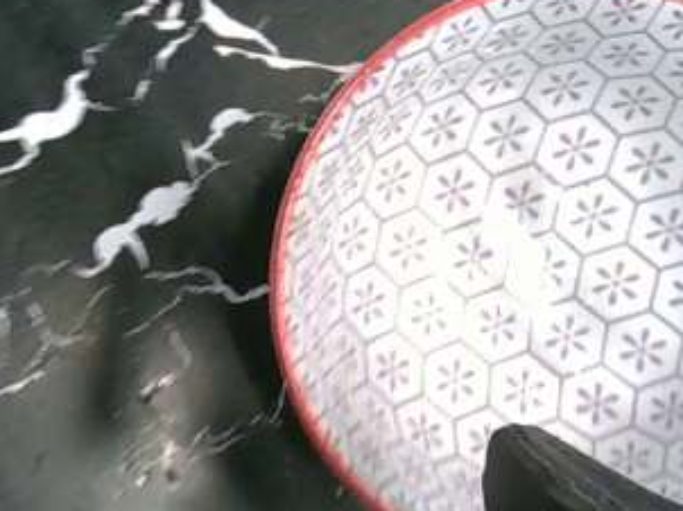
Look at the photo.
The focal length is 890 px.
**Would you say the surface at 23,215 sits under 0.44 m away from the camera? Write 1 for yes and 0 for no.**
1

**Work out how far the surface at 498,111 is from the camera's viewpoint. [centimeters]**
20.8

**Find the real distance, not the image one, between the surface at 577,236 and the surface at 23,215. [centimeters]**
13.6

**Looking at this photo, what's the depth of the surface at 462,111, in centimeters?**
20.5

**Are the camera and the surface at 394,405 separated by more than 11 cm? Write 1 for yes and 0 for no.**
1

